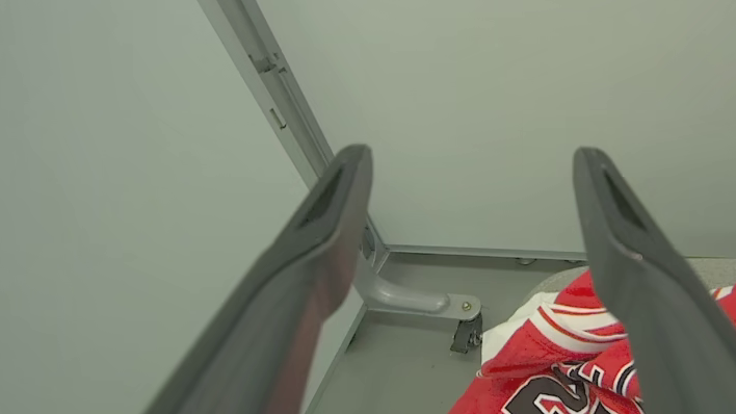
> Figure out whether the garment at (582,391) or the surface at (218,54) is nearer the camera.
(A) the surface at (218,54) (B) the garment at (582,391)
B
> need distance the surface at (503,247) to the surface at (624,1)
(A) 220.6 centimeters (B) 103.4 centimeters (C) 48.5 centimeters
C
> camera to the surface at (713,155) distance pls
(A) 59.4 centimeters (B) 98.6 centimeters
A
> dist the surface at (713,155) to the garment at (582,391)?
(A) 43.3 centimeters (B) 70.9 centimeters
A
